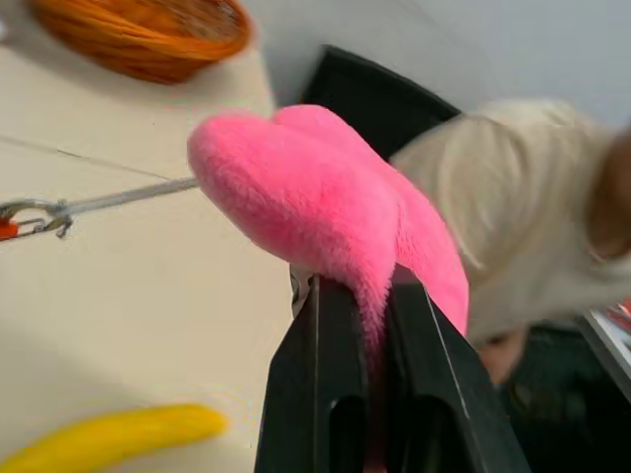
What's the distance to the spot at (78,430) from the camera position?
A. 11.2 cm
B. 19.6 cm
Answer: B. 19.6 cm
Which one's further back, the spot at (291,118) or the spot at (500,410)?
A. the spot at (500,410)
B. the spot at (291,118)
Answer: B. the spot at (291,118)
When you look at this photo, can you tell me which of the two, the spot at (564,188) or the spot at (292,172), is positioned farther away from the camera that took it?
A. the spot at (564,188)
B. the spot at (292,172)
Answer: A. the spot at (564,188)
